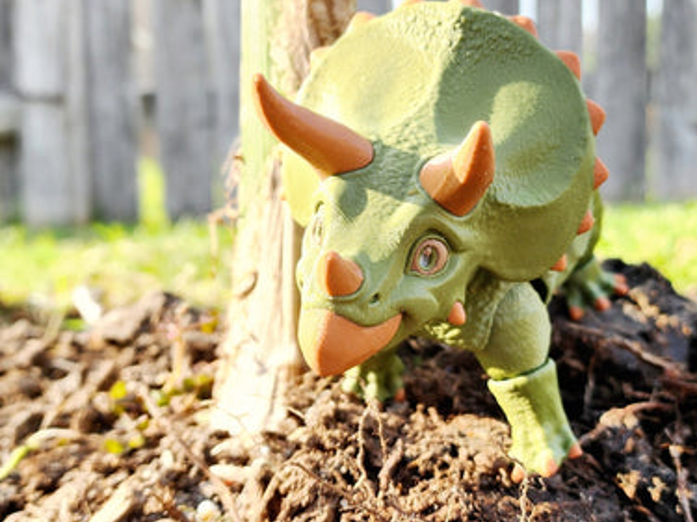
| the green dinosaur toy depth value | 0.36m |
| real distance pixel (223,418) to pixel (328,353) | 0.11m |
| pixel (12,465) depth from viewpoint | 0.45m |
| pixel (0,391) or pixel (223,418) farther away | pixel (0,391) |
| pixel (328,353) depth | 0.34m |
